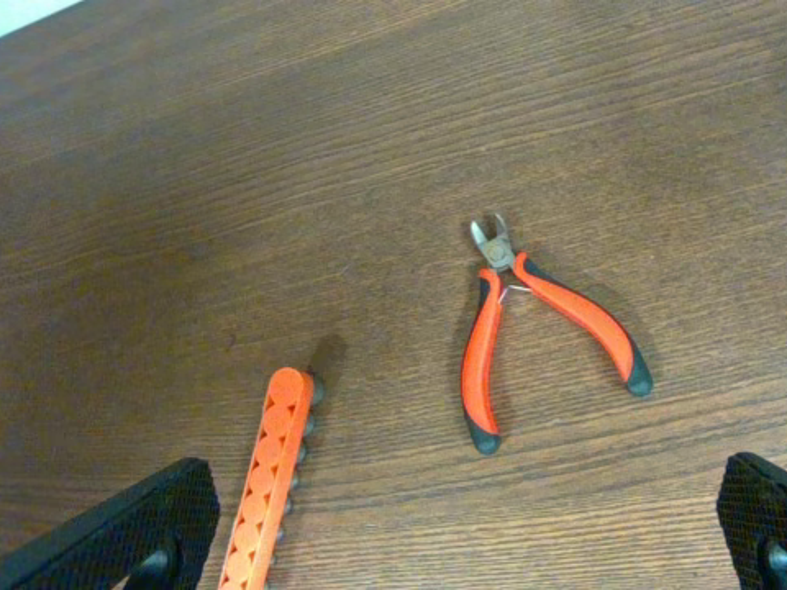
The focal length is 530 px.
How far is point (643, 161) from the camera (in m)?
0.252
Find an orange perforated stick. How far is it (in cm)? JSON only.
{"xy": [291, 390], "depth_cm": 25.1}
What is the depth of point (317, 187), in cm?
30.8
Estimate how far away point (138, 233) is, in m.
0.343
